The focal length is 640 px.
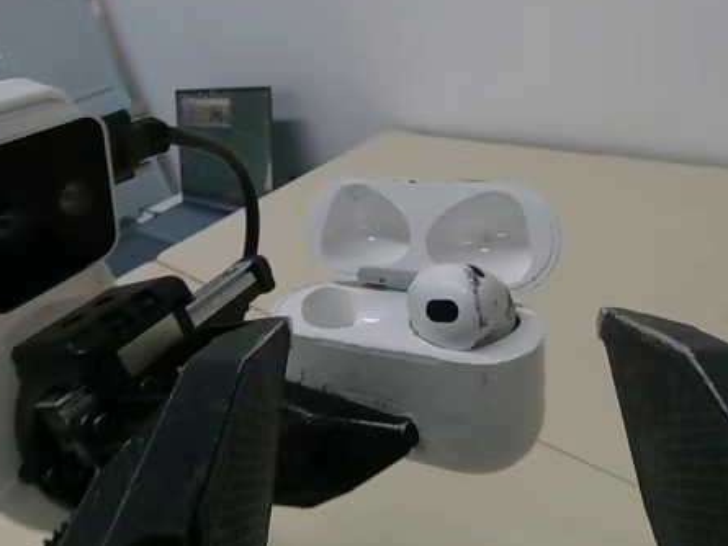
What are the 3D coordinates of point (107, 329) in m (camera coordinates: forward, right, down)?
(0.158, -0.062, 0.014)

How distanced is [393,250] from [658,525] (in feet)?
0.230

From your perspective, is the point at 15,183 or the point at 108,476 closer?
the point at 108,476

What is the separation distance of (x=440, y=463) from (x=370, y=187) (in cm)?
5.8

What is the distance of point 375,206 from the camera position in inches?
5.24

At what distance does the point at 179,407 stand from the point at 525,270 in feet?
0.233

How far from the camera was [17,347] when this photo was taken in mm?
164

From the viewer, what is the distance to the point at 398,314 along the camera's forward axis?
0.127m

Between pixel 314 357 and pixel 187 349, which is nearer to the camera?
pixel 314 357

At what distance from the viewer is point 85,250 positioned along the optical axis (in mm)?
172

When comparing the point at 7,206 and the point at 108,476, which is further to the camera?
the point at 7,206

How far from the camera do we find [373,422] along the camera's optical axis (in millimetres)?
123

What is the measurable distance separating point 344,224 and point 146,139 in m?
0.086

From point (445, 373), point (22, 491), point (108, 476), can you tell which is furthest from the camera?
point (22, 491)

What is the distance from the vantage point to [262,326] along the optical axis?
4.51 inches

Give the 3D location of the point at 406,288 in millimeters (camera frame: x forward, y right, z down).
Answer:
(130, 9, 3)

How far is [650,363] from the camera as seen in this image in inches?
3.61

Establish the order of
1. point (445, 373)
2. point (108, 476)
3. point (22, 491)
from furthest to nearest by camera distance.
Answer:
point (22, 491) > point (445, 373) > point (108, 476)

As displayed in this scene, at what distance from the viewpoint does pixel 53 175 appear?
0.514 ft

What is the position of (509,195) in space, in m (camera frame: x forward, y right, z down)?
(0.120, 0.028, -0.015)

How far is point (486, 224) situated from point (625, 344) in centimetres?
3.6

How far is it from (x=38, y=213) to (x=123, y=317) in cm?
3.2

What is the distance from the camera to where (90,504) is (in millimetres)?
64
